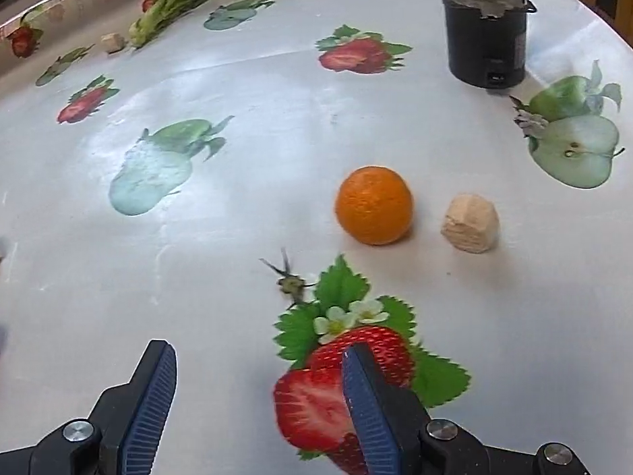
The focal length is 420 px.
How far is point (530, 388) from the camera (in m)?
0.126
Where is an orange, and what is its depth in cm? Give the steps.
Position in the image: (374, 201)
Endpoints: (374, 166), (374, 244)
Apparent size = 244 - 166 = 78 px
Actual size ≈ 3.4 cm
Depth = focal length · actual size / apparent size = 420 · 3.4 / 78 = 18.3 cm
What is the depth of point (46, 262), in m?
0.246
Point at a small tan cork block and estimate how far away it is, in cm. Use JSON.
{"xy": [472, 222], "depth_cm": 15.3}
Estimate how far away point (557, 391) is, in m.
0.121
